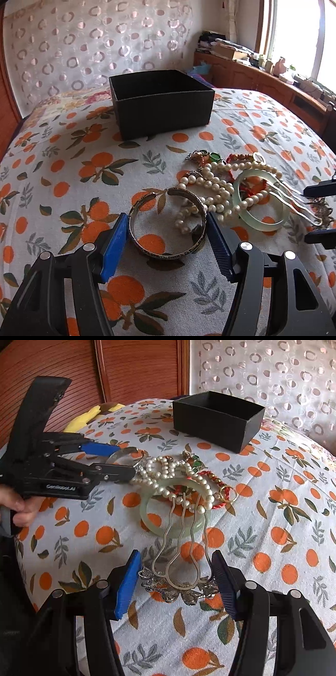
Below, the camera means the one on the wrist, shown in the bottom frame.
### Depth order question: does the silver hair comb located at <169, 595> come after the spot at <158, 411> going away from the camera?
no

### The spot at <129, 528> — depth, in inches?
The camera is 6.1 in from the spot at <129, 528>.

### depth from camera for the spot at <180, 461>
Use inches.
Roughly 7.5 in from the viewpoint.

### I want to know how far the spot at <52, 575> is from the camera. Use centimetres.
It's about 12.6 cm away.

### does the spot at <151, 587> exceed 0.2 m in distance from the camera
no

